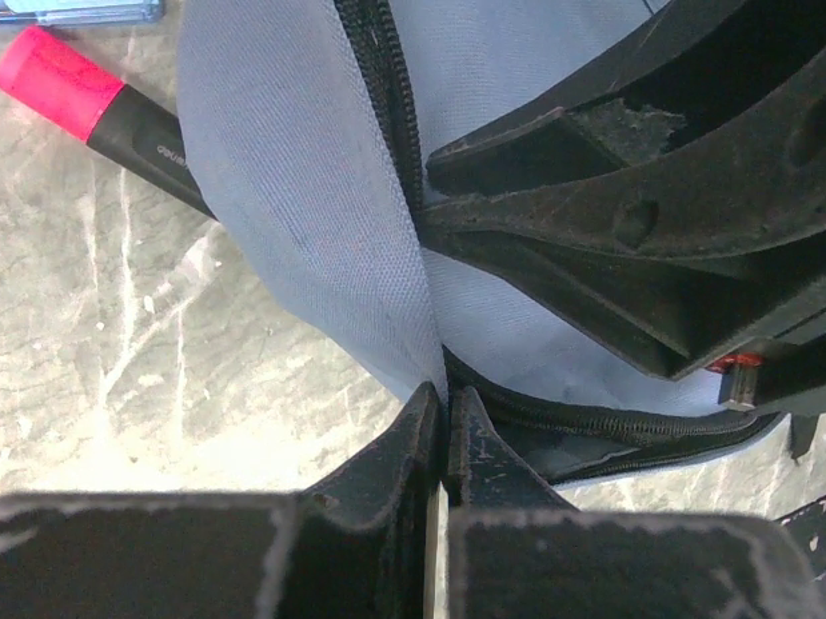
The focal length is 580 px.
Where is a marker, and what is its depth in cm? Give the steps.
Position in the image: (104, 110)
Edges: (96, 151), (135, 91)
Apparent size = sqrt((135 - 96)**2 + (151 - 91)**2) = 72 px
Actual size ~ 2.7 cm
Depth = focal length * actual size / apparent size = 580 * 2.7 / 72 = 21.8 cm
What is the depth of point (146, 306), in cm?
23.8
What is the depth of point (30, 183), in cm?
21.6
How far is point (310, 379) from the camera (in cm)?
27.0
